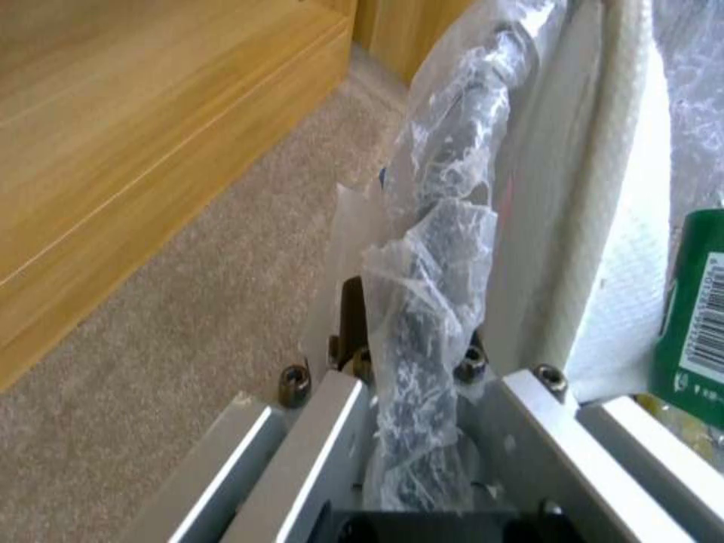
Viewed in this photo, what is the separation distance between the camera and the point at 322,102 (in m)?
0.552

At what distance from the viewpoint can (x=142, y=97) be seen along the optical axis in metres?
0.362

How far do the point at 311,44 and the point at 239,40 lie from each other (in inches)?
3.54

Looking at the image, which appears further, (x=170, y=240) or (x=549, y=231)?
(x=170, y=240)

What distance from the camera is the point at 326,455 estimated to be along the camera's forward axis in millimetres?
74

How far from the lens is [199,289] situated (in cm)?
37.9

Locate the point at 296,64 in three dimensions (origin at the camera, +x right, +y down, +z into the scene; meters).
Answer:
(-0.079, -0.198, 0.458)

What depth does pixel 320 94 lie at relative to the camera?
53.6 centimetres

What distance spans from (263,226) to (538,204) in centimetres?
34.6

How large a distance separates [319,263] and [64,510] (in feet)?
0.892

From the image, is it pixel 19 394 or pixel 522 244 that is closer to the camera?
pixel 522 244

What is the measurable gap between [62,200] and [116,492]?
18.1 cm

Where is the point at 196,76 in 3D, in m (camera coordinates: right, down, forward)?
(-0.175, -0.160, 0.392)

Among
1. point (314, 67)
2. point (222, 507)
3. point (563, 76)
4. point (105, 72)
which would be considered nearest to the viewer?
point (222, 507)

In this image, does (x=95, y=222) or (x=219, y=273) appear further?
(x=219, y=273)

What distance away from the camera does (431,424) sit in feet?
0.313

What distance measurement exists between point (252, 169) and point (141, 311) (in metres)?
0.183

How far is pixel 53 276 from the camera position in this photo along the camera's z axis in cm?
29.7

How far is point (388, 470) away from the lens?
0.094m

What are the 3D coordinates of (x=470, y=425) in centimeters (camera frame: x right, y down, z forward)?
(3.0, 3.1, 10.0)

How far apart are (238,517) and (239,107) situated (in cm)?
39.3

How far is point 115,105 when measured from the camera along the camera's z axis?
0.349 metres

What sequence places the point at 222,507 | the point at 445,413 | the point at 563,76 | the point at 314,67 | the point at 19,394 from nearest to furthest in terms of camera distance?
the point at 222,507
the point at 445,413
the point at 563,76
the point at 19,394
the point at 314,67
